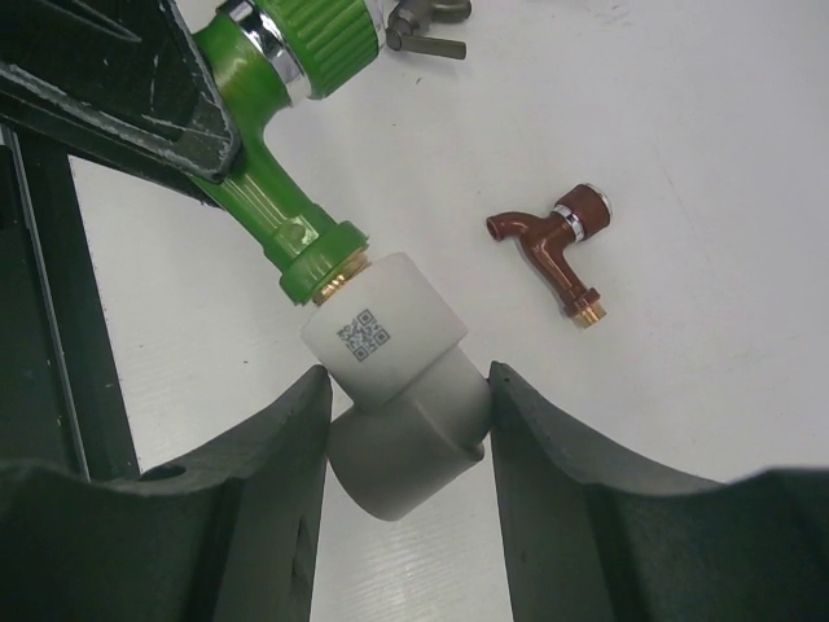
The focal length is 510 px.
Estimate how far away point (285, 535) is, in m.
0.090
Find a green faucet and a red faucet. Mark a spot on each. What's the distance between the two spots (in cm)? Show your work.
Green faucet: at (266, 195), depth ≈ 12.9 cm
Red faucet: at (551, 240), depth ≈ 36.5 cm
Gap in the image plane ≈ 13.8 cm
Depth gap = 36.5 − 12.9 = 23.6 cm
Straight-line distance = √(gap in the image plane² + depth gap²) = √(13.8² + 23.6²) = 27.3 cm
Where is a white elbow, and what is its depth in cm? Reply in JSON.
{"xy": [382, 331], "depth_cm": 12.1}
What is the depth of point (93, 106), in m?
0.111
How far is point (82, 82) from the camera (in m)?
0.110
